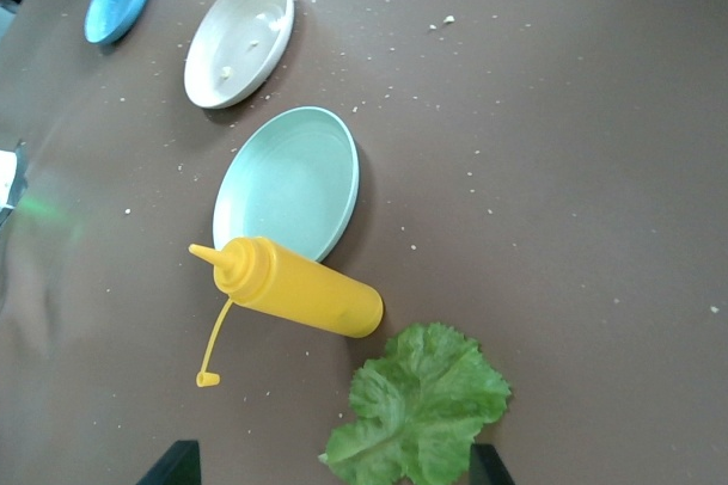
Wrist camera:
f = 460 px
How far past the fingertips, in the pointing direction, is the yellow mustard bottle at 264,277?
=> The yellow mustard bottle at 264,277 is 135 mm ahead.
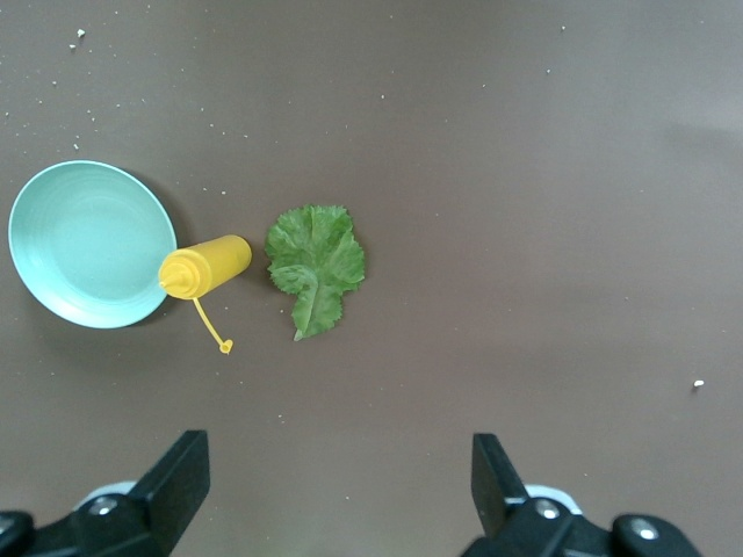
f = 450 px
How far past the fingertips, in the pointing direction, is the yellow mustard bottle at 192,272?
=> The yellow mustard bottle at 192,272 is 242 mm ahead.
